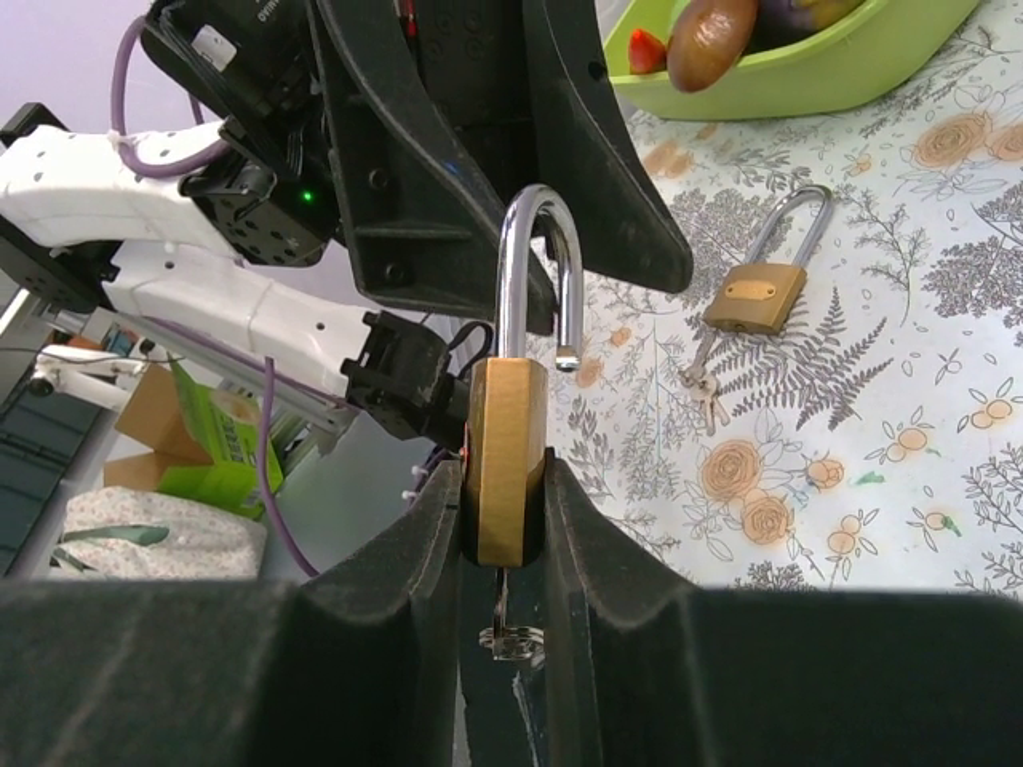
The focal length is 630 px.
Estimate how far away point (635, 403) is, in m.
0.461
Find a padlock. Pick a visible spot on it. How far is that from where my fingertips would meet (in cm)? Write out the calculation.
Where the fingertips would meet: at (506, 471), depth ≈ 14.9 cm
Padlock: at (758, 294), depth ≈ 40.2 cm
Ahead = object depth - fingertip depth = 40.2 - 14.9 = 25.3 cm
Right of the fingertips ≈ 16.0 cm
Down from the fingertips ≈ -8.1 cm
Straight-line distance = √(ahead² + right² + down²) = √(25.3² + 16.0² + (-8.1)²) = 31.0 cm
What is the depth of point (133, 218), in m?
0.372
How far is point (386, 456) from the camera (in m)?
0.740
